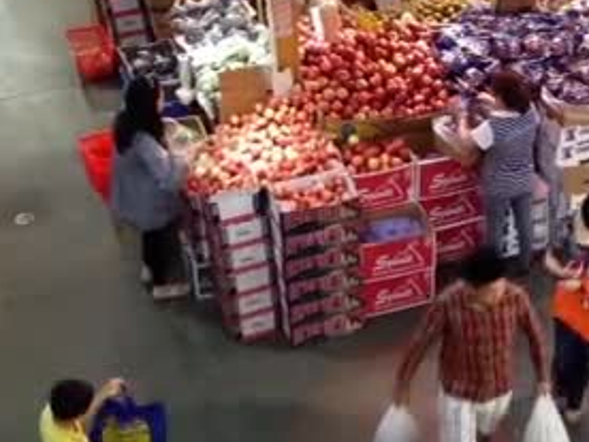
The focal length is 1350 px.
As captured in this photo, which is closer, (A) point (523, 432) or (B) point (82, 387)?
(B) point (82, 387)

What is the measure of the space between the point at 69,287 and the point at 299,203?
194 cm

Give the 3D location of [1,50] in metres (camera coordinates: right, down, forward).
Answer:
(-2.49, -1.45, 11.84)

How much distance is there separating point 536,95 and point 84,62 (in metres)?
4.14

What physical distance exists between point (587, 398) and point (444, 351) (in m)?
1.82

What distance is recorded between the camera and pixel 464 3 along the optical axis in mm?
9808

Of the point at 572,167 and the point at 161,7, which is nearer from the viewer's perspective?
the point at 572,167

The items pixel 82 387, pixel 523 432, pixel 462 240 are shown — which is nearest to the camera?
pixel 82 387

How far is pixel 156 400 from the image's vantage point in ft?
26.0

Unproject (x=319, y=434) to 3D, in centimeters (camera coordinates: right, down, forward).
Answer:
(14, 119, 758)

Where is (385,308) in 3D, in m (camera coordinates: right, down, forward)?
(0.56, 0.54, 8.37)

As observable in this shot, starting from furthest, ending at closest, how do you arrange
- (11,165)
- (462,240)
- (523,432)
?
(11,165) > (462,240) > (523,432)

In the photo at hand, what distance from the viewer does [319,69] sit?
28.7ft

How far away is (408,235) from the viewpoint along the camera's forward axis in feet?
26.6

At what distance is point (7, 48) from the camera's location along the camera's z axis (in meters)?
11.9

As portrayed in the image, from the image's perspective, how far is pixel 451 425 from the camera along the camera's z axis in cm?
631

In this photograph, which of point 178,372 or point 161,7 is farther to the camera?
point 161,7

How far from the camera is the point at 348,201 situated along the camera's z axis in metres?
7.77

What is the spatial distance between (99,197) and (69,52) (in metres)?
2.43

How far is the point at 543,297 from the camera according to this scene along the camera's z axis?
846 cm

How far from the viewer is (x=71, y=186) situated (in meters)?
9.88

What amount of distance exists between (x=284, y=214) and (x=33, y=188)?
2.91m

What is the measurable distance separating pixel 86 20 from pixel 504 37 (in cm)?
461
